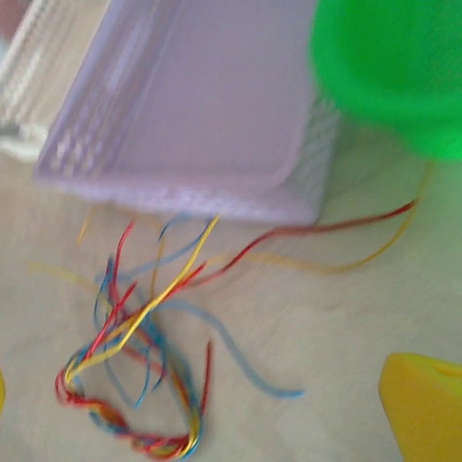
Image-frame vertical shift to point the gripper at the purple basket at x=189, y=106: Up
forward gap from the fingertips along the gripper's axis to the purple basket at x=189, y=106: 0.340 m
the green basket at x=410, y=67 camera distance: 0.264 m
